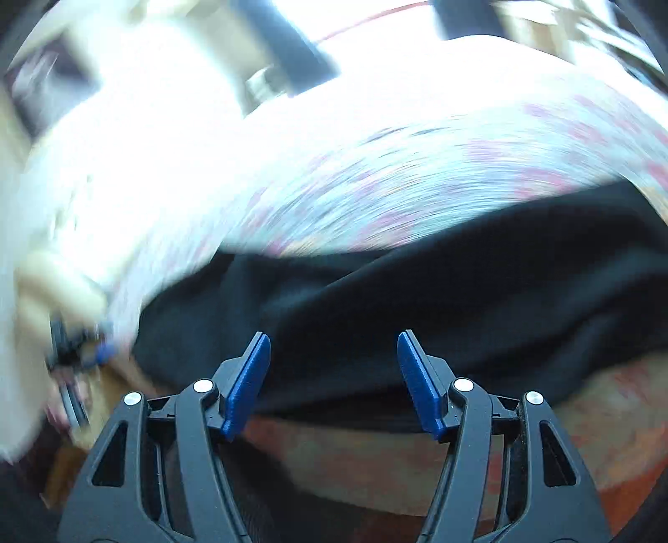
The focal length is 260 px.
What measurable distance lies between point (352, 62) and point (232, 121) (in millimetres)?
1553

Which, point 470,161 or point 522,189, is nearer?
point 522,189

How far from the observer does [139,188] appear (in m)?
1.045

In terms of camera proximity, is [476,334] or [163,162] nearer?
[476,334]

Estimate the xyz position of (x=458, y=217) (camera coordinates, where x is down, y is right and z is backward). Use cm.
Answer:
(-5.9, 13.3, -25.2)

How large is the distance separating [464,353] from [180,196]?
4.980 feet

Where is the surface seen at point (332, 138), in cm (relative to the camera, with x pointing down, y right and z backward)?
(-32.4, -0.6, -56.8)

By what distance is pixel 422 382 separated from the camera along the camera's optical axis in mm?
85

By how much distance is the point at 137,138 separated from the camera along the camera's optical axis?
3.462 ft

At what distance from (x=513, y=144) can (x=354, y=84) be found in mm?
947

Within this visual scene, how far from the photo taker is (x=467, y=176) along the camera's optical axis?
0.279 m

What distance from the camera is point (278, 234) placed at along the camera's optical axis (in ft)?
1.343

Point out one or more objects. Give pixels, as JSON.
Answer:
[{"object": "pants", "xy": [439, 292]}]

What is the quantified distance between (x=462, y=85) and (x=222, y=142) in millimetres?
1561

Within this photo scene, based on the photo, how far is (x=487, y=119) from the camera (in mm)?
328

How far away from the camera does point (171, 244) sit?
2.471 feet

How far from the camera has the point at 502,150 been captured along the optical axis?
0.272m

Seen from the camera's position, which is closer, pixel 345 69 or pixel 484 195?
pixel 484 195
